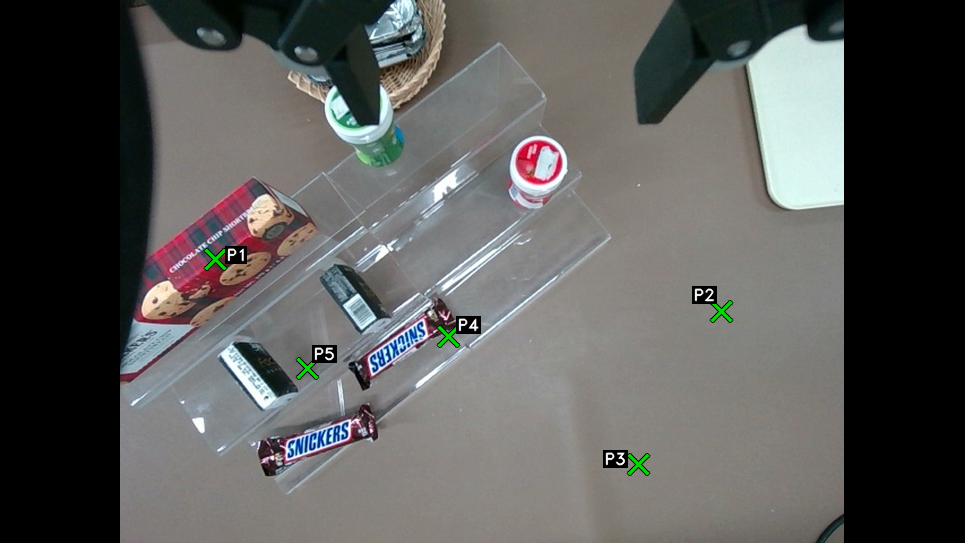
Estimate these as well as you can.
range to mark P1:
367 millimetres
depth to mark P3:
566 millimetres
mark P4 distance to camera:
579 millimetres
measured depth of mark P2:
580 millimetres
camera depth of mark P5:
583 millimetres
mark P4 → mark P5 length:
188 millimetres
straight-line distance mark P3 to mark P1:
524 millimetres
